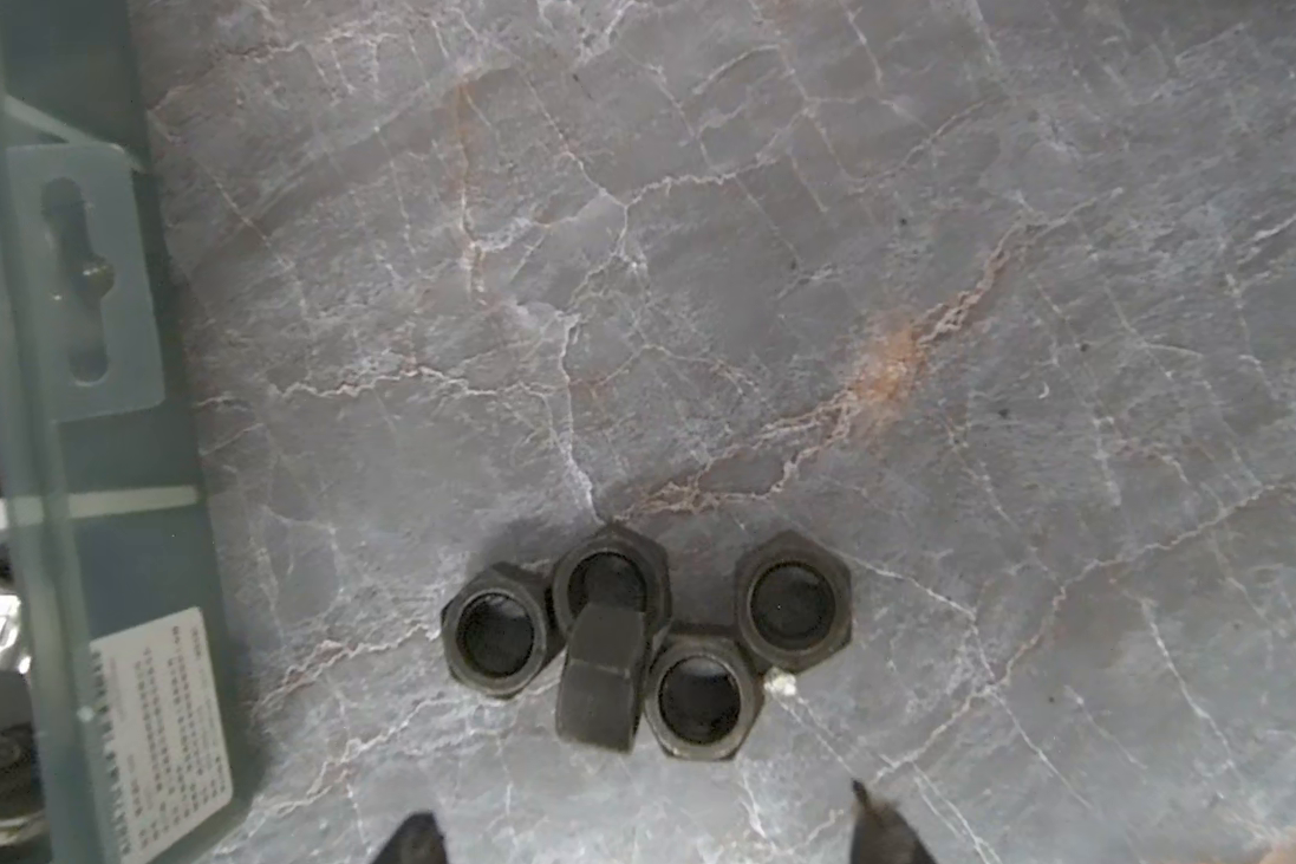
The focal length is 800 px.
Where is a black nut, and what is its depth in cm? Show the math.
Location: (794, 583)
Opposite edges: (736, 602), (851, 602)
Apparent span = 851 − 736 = 115 px
Physical span ≈ 2.0 cm
Depth = focal length × physical span ÷ apparent span = 800 × 2.0 ÷ 115 = 13.9 cm
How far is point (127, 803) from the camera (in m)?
0.127
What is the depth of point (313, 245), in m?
0.168
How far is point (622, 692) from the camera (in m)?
0.124
